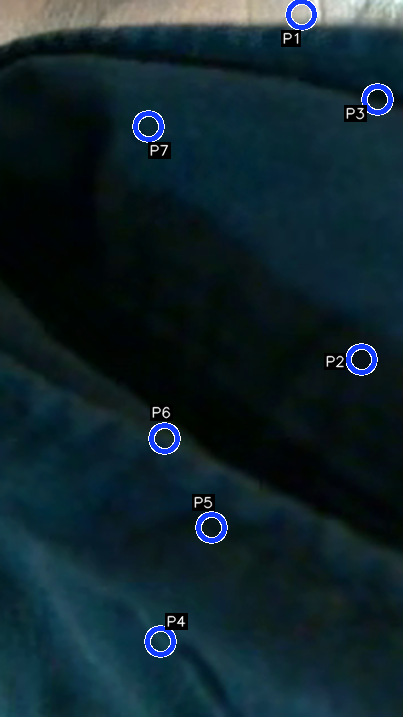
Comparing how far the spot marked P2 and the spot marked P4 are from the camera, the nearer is the spot marked P2.
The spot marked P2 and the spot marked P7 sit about 3.4cm from each other.
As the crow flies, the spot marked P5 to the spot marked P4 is 1.8cm.
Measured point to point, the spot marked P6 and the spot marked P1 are 4.6cm apart.
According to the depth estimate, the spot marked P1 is 6.8cm from the camera.
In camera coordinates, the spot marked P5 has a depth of 8.1cm.
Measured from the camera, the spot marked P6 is 8.2cm away.
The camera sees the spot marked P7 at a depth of 7.9cm.
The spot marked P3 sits 6.4cm from the camera.
